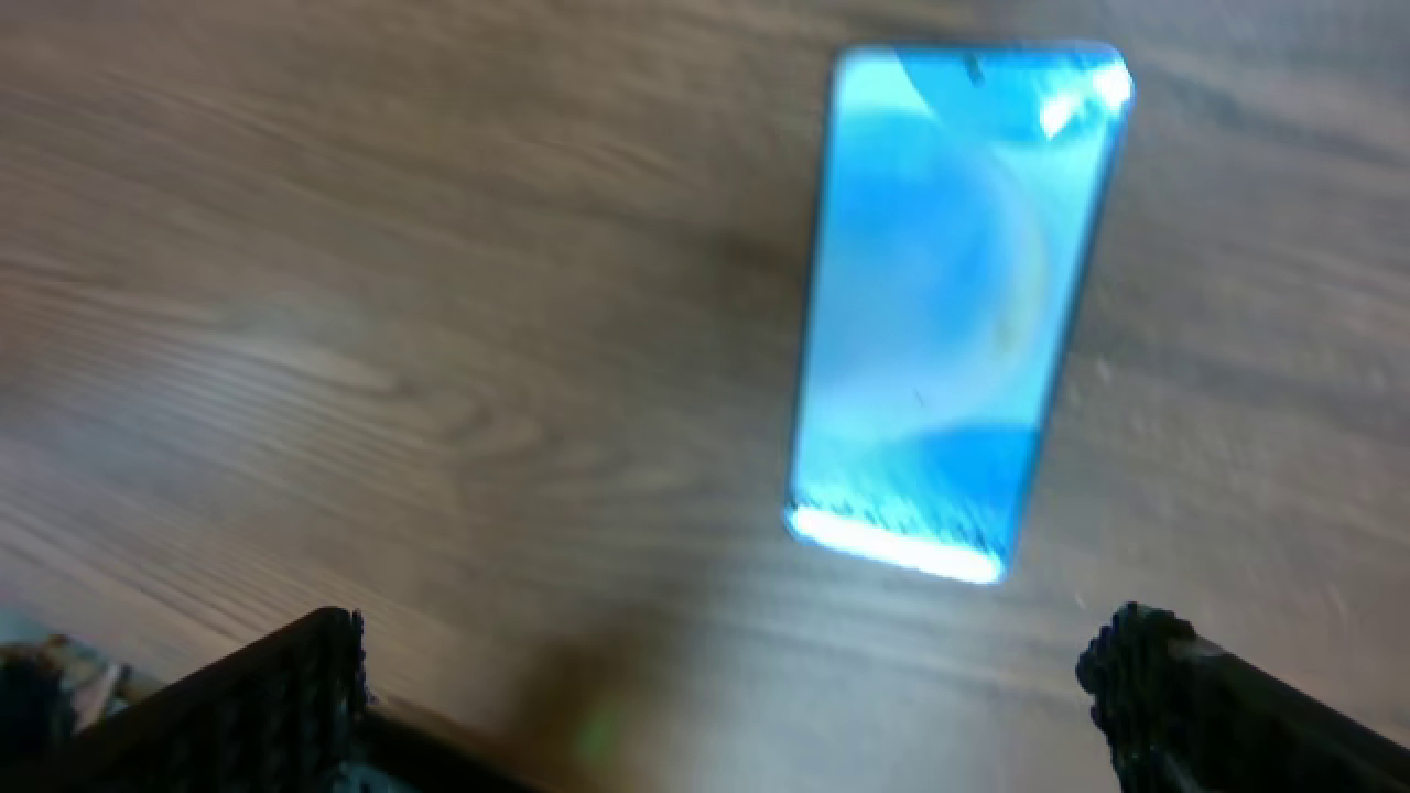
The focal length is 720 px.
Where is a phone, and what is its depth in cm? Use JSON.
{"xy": [957, 309], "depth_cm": 21.2}
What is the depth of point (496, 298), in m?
0.271
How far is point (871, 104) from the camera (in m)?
0.202
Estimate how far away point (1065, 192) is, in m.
0.194
